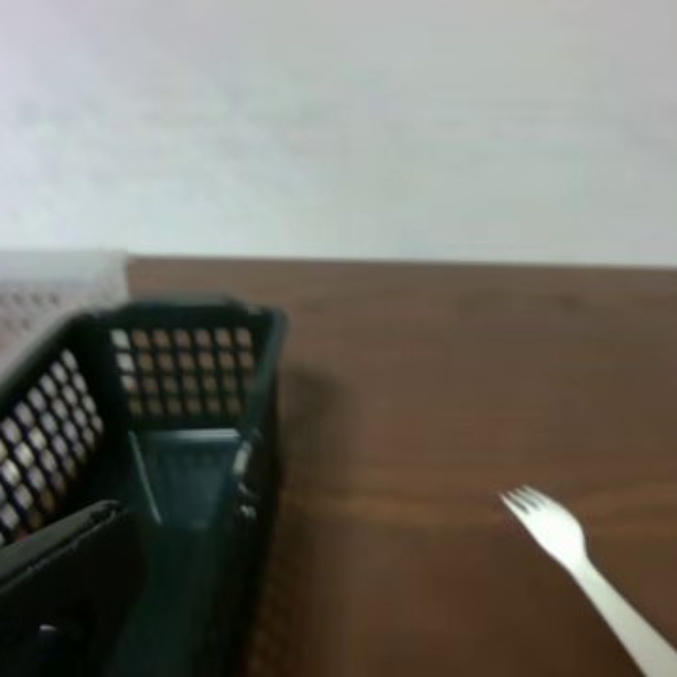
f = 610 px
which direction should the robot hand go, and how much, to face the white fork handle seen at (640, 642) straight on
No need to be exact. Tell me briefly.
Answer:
9 centimeters right and 16 centimeters down, roughly.
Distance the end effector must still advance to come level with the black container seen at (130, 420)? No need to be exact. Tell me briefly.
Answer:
About 25 centimeters, forward only.
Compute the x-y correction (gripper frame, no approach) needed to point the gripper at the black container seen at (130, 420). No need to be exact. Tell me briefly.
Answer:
Go 19 centimeters left and 14 centimeters down.
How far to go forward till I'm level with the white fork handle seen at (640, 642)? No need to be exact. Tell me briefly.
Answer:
Approx. 11 centimeters.
